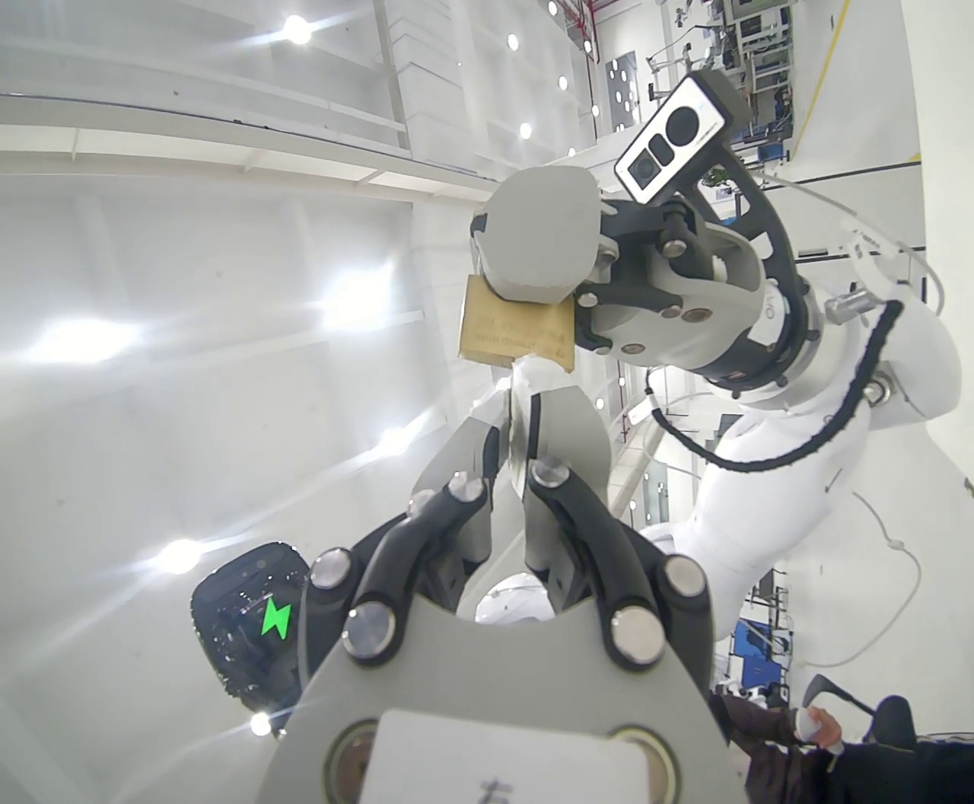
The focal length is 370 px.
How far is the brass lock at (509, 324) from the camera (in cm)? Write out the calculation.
Actual size ~ 4.6 cm
Endpoints: (462, 316), (573, 335)
Apparent size = sqrt((573 - 462)**2 + (335 - 316)**2) = 113 px
Distance from the camera = focal length * actual size / apparent size = 370 * 4.6 / 113 = 15.1 cm
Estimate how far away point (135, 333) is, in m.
2.00
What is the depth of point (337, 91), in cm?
323.7
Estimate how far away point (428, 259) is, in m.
3.69
